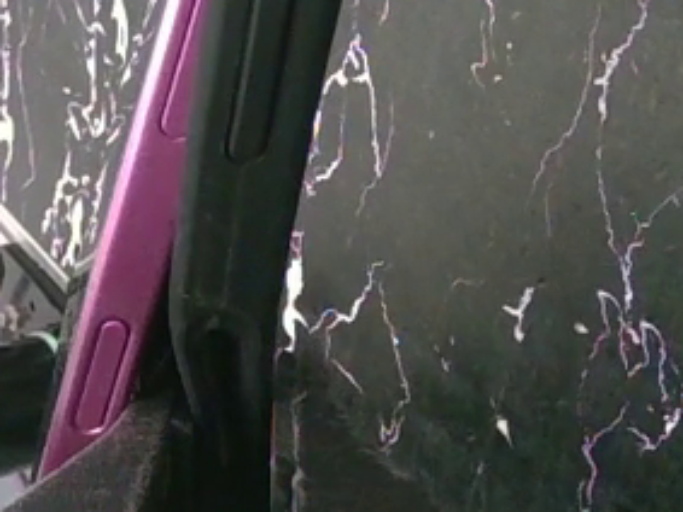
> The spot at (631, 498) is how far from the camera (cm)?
~25.8 cm
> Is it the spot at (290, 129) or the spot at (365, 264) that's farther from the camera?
the spot at (365, 264)
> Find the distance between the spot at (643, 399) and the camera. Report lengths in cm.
~25.0 cm
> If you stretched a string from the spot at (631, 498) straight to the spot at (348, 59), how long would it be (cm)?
~14.5 cm
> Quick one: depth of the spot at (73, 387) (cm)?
~11.5 cm
